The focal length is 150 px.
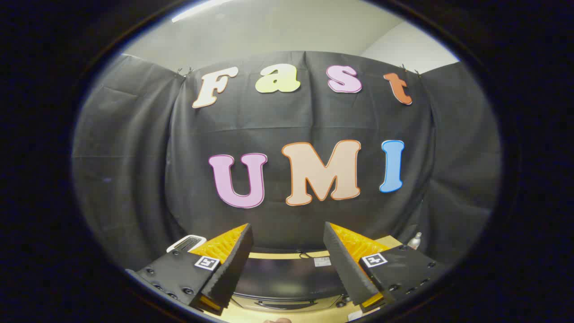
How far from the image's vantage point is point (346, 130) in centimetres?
61.3

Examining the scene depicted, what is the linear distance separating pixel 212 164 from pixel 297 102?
0.52 meters

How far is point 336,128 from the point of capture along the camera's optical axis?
2.012 feet

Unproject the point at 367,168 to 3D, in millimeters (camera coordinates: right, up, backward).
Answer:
(362, -8, -628)

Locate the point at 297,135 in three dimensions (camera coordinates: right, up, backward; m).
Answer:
(0.033, 0.159, -0.620)

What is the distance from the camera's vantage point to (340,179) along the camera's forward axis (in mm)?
631

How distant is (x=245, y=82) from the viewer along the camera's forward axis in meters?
0.61

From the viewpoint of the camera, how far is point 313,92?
60.1cm

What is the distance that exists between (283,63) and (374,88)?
0.52 meters

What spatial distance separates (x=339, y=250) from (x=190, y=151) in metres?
0.79

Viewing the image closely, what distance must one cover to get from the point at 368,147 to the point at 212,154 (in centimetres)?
74.4

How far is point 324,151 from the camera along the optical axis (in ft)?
2.04

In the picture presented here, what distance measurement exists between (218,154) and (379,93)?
3.001 feet

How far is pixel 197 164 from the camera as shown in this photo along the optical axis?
639 mm

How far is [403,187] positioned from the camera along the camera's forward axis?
2.083 ft

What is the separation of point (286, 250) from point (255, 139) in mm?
663

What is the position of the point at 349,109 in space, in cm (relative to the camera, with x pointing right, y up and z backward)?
(27.8, 31.2, -60.5)

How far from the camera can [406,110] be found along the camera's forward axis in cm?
59.8
